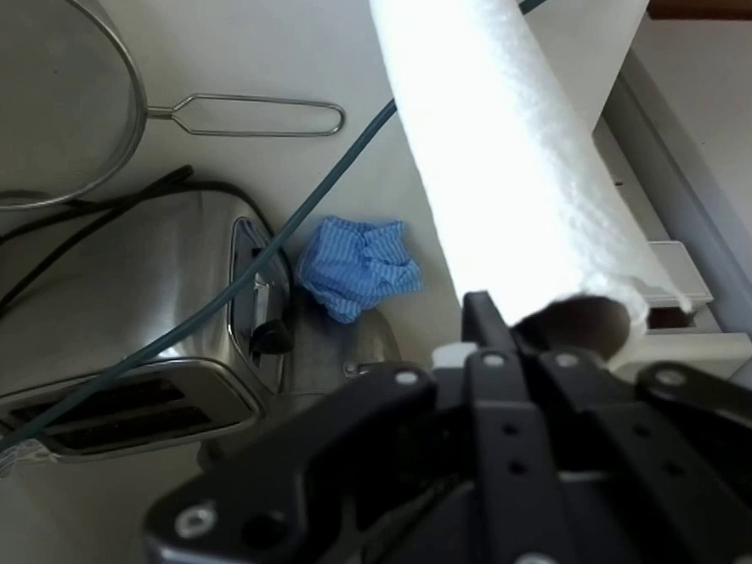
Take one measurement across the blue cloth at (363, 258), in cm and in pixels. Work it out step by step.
True size ≈ 11.2 cm
Edges: (303, 286), (400, 241)
Size in the image = sqrt((400 - 303)^2 + (286 - 241)^2) = 107 px
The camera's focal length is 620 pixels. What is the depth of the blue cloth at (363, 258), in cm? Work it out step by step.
Distance from the camera = focal length * true size / size in the image = 620 * 11.2 / 107 = 64.9 cm
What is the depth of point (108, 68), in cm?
46.3
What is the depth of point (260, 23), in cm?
45.9
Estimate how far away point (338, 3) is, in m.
0.456
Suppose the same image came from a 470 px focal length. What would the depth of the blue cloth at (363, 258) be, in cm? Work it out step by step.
Distance from the camera = focal length * true size / size in the image = 470 * 11.2 / 107 = 49.2 cm
